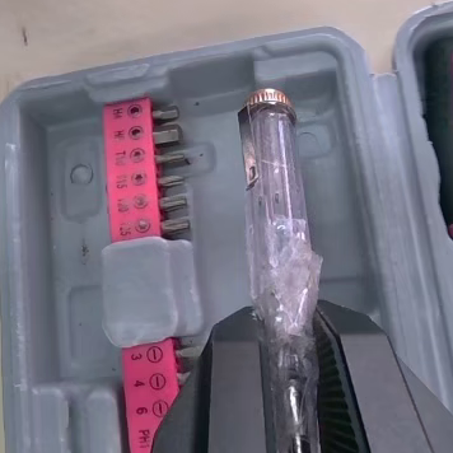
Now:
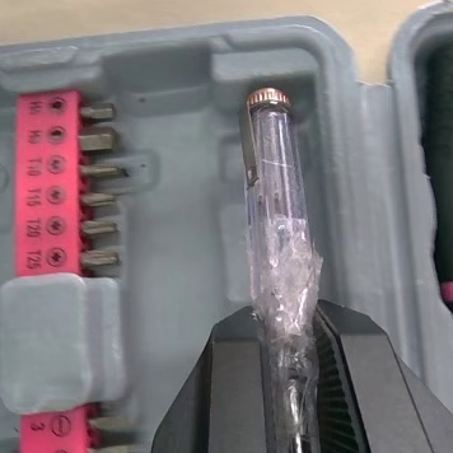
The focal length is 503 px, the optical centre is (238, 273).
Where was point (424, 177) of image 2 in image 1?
[428, 143]
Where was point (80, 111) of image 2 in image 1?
[152, 113]
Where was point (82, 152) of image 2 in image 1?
[155, 145]
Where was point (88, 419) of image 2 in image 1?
[174, 349]
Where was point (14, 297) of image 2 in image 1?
[112, 257]
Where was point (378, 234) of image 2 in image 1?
[394, 189]
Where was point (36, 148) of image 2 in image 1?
[120, 144]
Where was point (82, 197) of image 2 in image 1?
[158, 180]
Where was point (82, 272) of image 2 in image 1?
[163, 236]
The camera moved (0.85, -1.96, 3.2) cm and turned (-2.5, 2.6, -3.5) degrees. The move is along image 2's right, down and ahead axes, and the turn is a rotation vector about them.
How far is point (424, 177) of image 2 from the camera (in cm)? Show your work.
In image 1: (428, 143)
Lens distortion: small
With the camera's turn undone = (428, 143) rotated by (2.5, -2.6, 3.5) degrees = (413, 133)
Disparity in y = 133 - 177 = -44 px
Pixels from centre = 133 - 273 = -140 px
Depth = (focal length * move down - pixels from centre * move ahead) / disparity = (503 * (-1.96) - (-140) * 3.2) / (-44) = (-985.88 - (-448)) / (-44) = -537.88 / (-44) = 12.2 cm
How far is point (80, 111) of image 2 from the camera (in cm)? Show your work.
In image 1: (152, 113)
Lens distortion: small
With the camera's turn undone = (152, 113) rotated by (2.5, -2.6, 3.5) degrees = (138, 81)
Disparity in x = 138 - 80 = 58 px
Pixels from centre = 138 - 238 = -100 px
Depth = (focal length * move right - pixels from centre * move ahead) / disparity = (503 * 0.85 - (-100) * 3.2) / 58 = (427.55 - (-320)) / 58 = 747.55 / 58 = 12.9 cm
